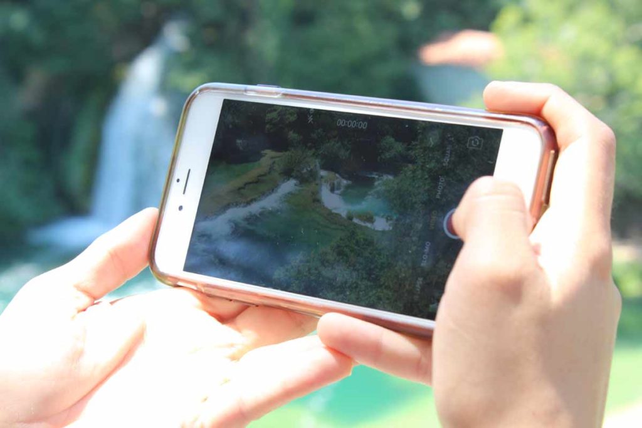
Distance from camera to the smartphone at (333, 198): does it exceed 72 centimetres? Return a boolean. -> false
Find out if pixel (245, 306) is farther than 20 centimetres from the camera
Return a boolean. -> true
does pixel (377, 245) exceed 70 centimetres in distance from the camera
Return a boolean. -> false
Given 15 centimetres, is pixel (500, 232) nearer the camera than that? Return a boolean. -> false
